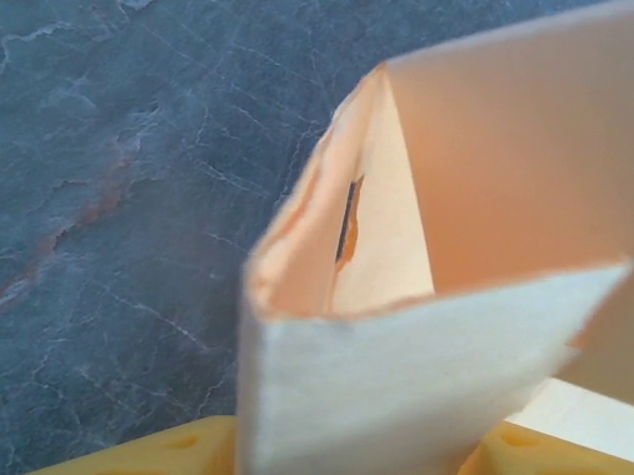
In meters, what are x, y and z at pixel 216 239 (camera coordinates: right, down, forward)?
(-0.028, 0.001, 0.142)

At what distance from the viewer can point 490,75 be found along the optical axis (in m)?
0.067

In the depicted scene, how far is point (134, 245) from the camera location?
131 mm

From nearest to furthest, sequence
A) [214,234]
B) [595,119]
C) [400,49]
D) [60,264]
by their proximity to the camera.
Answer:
[595,119] < [60,264] < [214,234] < [400,49]

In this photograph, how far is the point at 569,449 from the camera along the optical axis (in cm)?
7.2

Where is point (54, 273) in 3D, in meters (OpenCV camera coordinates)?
(-0.063, 0.009, 0.121)

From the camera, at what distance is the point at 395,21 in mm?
208

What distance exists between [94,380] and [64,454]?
0.017m

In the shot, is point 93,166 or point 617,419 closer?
point 93,166

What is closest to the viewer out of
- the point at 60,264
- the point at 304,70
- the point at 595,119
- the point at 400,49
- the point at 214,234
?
the point at 595,119

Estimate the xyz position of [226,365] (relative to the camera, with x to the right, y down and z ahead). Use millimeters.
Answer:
(-24, 34, 131)

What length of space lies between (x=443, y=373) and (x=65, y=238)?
0.333 feet

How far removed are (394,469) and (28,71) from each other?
13.2cm

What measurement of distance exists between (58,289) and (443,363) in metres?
0.098

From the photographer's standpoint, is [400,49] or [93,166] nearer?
[93,166]

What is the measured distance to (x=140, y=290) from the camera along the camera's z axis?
0.128m

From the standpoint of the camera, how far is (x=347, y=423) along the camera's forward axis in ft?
0.206

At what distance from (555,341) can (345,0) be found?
17.4 centimetres

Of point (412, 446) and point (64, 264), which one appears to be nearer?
point (412, 446)

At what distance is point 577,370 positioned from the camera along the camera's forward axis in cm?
6.6

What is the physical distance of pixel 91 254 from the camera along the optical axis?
0.412 ft

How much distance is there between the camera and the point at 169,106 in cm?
14.8
